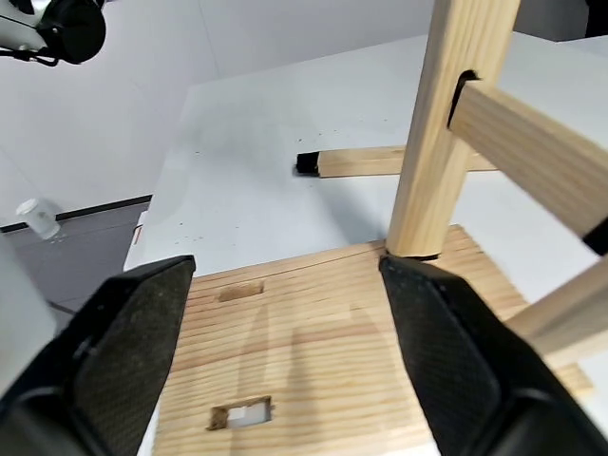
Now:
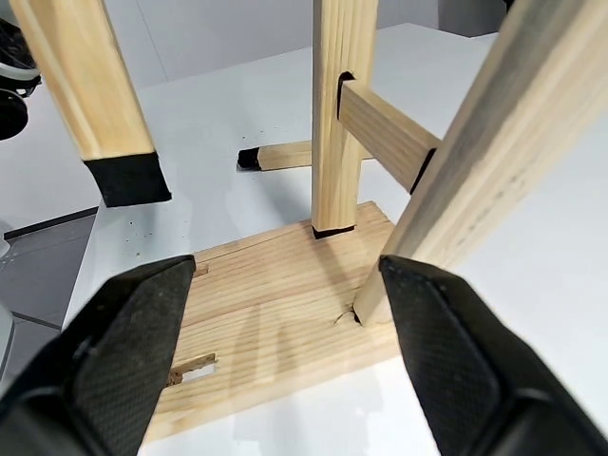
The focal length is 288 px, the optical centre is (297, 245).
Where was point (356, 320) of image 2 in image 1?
hidden
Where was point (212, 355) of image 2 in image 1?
[266, 397]
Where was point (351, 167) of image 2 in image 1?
[452, 184]
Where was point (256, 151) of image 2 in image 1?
[315, 155]
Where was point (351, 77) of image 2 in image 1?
[475, 77]
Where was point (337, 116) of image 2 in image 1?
[448, 122]
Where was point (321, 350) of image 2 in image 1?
[404, 414]
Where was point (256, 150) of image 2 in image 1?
[316, 154]
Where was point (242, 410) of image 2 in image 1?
out of view
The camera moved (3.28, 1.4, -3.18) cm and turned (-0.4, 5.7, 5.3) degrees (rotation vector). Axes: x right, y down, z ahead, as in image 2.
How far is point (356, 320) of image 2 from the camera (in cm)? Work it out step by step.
Same point in image 1: hidden, so can't triangulate
Depth ≈ 19.8 cm
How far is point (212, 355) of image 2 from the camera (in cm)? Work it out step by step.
Same point in image 1: (266, 397)
Lens distortion: small
Corrected for the turn = (266, 397) rotated by (0.4, -5.7, -5.3) degrees = (251, 400)
Shift in y = 400 − 355 = 45 px
Pixels from centre = 400 − 245 = 155 px
Depth = (focal length × move down − pixels from centre × move ahead) / shift = (288 × 1.4 − 155 × (-3.18)) / 45 = (403.2 − (-492.9)) / 45 = 896.1 / 45 = 19.9 cm
